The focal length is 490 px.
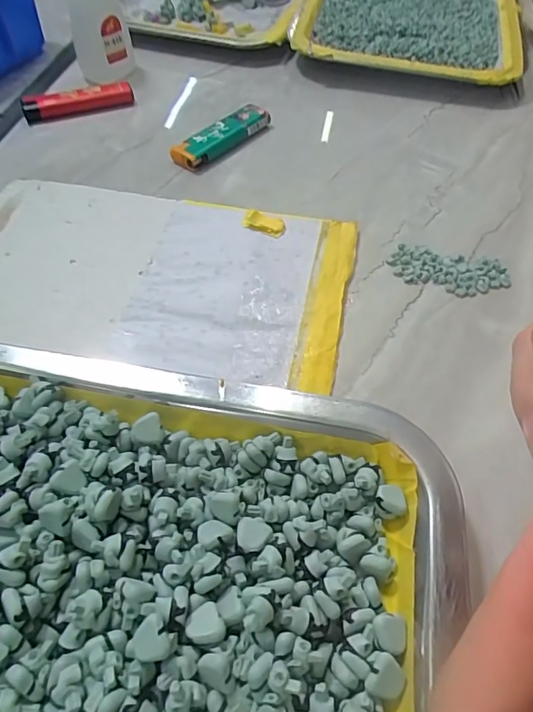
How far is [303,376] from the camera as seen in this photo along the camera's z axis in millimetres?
229

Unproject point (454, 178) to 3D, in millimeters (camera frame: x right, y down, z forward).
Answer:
(126, -119, 329)

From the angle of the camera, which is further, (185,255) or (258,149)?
(258,149)

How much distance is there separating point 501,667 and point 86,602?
0.393 feet

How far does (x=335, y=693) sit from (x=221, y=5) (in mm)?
573

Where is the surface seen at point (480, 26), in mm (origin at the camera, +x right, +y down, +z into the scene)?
(196, -301, 448)

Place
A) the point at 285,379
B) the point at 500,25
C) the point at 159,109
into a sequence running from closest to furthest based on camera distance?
the point at 285,379 < the point at 159,109 < the point at 500,25

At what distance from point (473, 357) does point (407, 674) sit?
0.14 meters

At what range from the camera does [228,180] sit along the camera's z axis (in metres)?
0.32

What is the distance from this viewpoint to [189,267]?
26.7 centimetres

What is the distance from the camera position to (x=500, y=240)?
0.29 meters

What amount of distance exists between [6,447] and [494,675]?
169 millimetres

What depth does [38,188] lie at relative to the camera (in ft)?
1.02

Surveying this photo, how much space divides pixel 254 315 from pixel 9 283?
133 mm

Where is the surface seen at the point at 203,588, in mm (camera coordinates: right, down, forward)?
(-21, 76, 161)

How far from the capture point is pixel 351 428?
0.20 m

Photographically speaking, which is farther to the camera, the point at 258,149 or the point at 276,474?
the point at 258,149

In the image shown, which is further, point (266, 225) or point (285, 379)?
point (266, 225)

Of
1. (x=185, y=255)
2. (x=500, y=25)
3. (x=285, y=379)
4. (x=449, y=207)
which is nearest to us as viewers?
(x=285, y=379)

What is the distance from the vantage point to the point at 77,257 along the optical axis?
27.2cm

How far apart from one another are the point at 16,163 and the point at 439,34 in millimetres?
374

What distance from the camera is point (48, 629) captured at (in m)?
0.16

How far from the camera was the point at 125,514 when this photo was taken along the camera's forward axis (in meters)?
0.18
